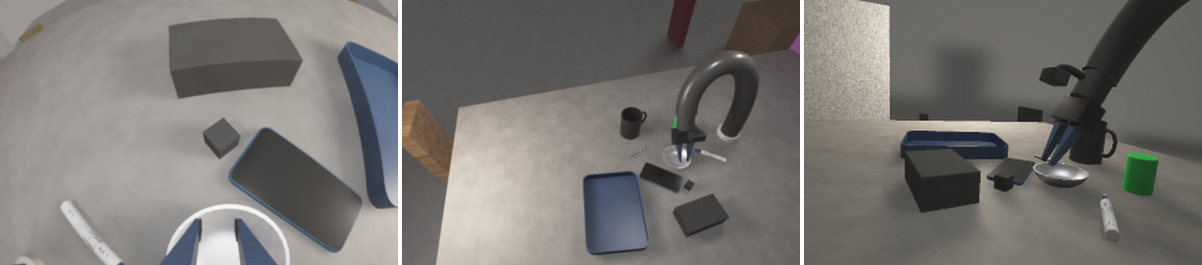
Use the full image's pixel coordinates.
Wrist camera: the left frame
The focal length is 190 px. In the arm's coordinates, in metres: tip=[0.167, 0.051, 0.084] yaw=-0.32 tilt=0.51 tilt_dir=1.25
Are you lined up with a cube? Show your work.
Cube: at (221, 138)
Going straight down, the gripper lands at: (218, 222)
Offset right in the picture ≈ 0.003 m
Offset up in the picture ≈ 0.076 m
Picture right, in the arm's axes = (cos(yaw), sin(yaw)) = (cos(-0.32), sin(-0.32)) = (0.949, -0.315)
Picture up, in the arm's axes = (-sin(yaw), cos(yaw)) = (0.315, 0.949)
Move = offset right · picture right + offset up · picture up = 0.003 · (0.949, -0.315) + 0.076 · (0.315, 0.949) = (0.027, 0.071) m
New position = tip + move = (0.167, 0.051) + (0.027, 0.071) = (0.194, 0.122) m
Length of the move = √(0.027² + 0.071²) = 0.076 m
Lined up (within 0.02 m)? 0.076 ≥ 0.02, so no
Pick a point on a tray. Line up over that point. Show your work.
Tray: at (394, 127)
Going straight down, the gripper lands at: (218, 222)
Offset right in the picture ≈ 0.279 m
Offset up in the picture ≈ 0.115 m
Picture right, in the arm's axes = (cos(yaw), sin(yaw)) = (cos(-0.32), sin(-0.32)) = (0.949, -0.315)
Picture up, in the arm's axes = (-sin(yaw), cos(yaw)) = (0.315, 0.949)
Move = offset right · picture right + offset up · picture up = 0.279 · (0.949, -0.315) + 0.115 · (0.315, 0.949) = (0.301, 0.021) m
New position = tip + move = (0.167, 0.051) + (0.301, 0.021) = (0.468, 0.072) m
Length of the move = √(0.301² + 0.021²) = 0.302 m
Already lined up (within 0.02 m)? 0.302 ≥ 0.02, so no
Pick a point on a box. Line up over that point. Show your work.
Box: at (230, 56)
Going straight down, the gripper lands at: (218, 222)
Offset right in the picture ≈ 0.012 m
Offset up in the picture ≈ 0.157 m
Picture right, in the arm's axes = (cos(yaw), sin(yaw)) = (cos(-0.32), sin(-0.32)) = (0.949, -0.315)
Picture up, in the arm's axes = (-sin(yaw), cos(yaw)) = (0.315, 0.949)
Move = offset right · picture right + offset up · picture up = 0.012 · (0.949, -0.315) + 0.157 · (0.315, 0.949) = (0.061, 0.145) m
New position = tip + move = (0.167, 0.051) + (0.061, 0.145) = (0.228, 0.196) m
Length of the move = √(0.061² + 0.145²) = 0.157 m
Already lined up (within 0.02 m)? 0.157 ≥ 0.02, so no
